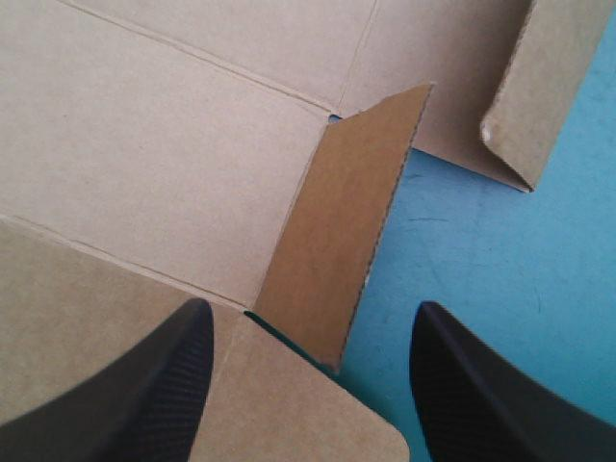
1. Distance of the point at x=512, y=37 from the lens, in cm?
About 22.8 cm.
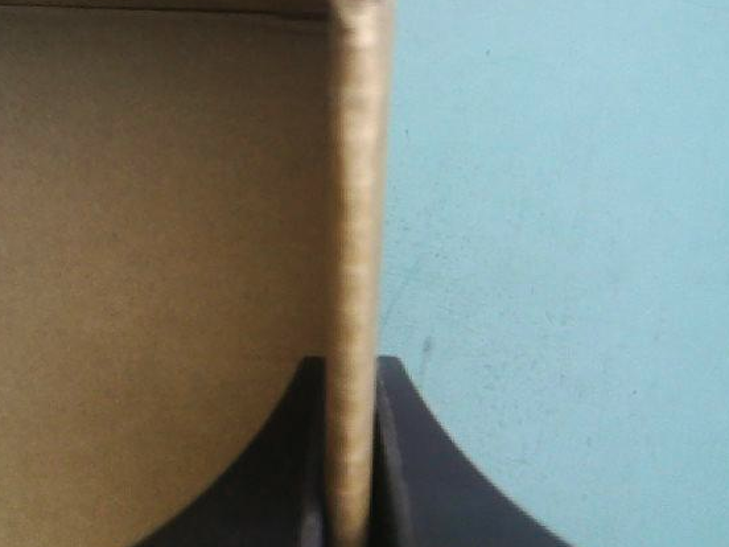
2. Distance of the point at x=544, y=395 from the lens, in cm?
About 41.4 cm.
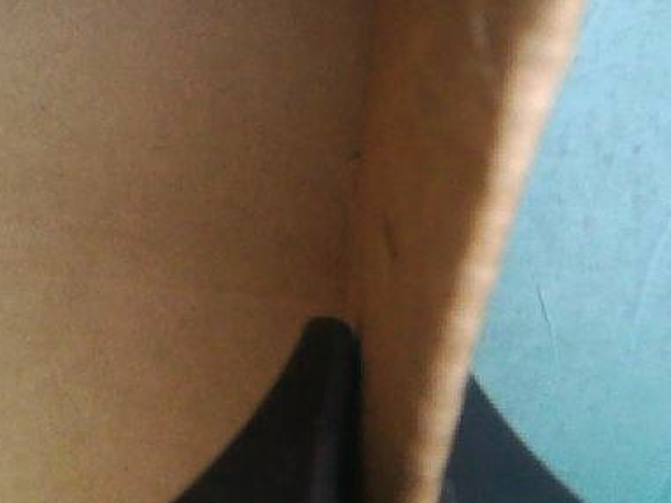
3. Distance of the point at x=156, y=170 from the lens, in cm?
About 17.2 cm.
